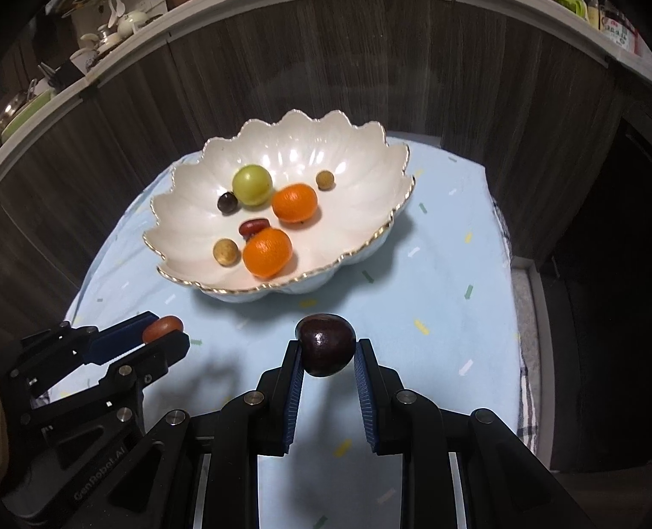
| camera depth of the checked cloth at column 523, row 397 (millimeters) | 151 |
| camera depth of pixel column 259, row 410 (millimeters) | 72 |
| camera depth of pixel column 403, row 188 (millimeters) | 220 |
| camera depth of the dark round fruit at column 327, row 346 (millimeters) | 111 |
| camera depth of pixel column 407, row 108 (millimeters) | 448 |
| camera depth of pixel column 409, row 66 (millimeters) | 372 |
